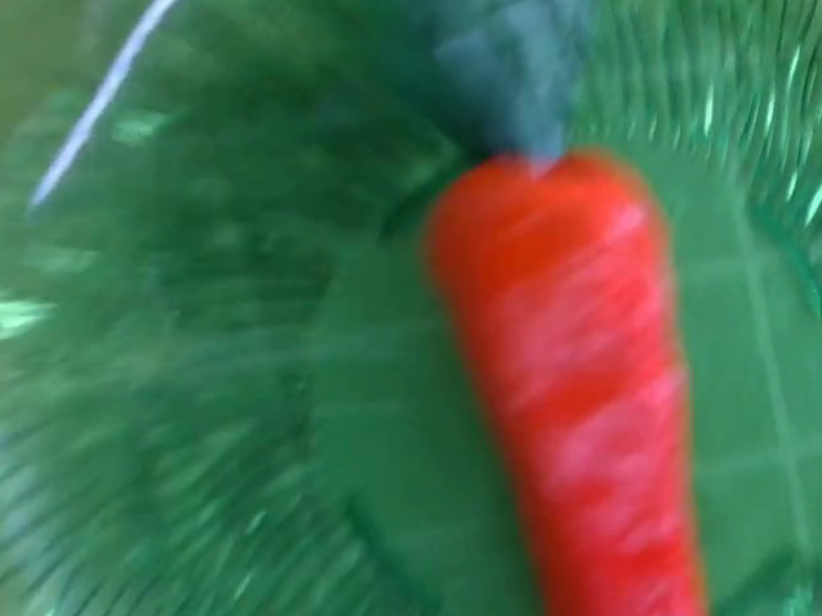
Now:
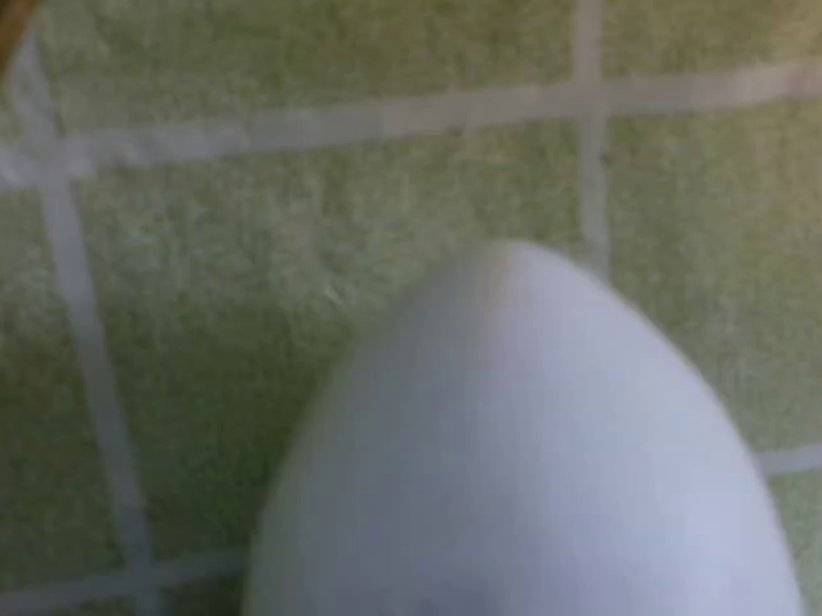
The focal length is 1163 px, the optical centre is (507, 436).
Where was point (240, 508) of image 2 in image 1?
out of view
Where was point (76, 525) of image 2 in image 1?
out of view
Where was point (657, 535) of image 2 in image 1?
out of view
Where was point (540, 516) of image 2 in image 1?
out of view
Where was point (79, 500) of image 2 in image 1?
out of view
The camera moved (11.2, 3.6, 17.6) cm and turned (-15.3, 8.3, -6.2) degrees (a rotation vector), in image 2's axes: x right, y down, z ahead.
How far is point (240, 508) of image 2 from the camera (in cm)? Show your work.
Same point in image 1: out of view, so can't triangulate
Estimated depth ≈ 11.2 cm
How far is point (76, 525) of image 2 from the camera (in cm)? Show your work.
Same point in image 1: out of view, so can't triangulate
Estimated depth ≈ 10.6 cm
